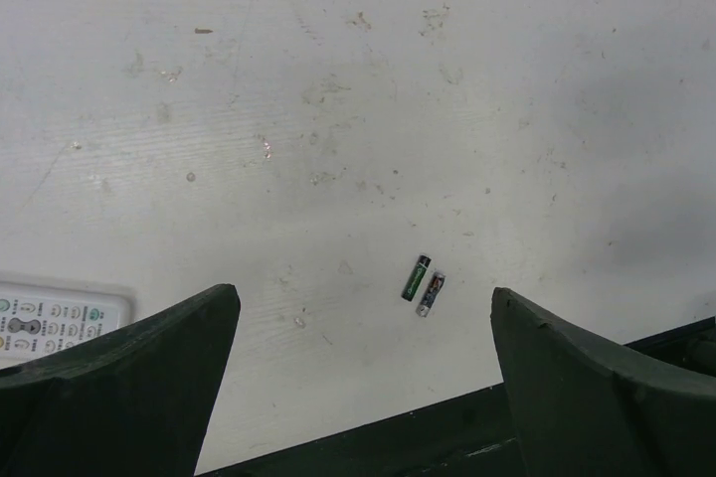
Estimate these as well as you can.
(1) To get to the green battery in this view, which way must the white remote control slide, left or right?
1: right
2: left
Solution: 1
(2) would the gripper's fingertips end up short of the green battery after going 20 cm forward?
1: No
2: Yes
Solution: 1
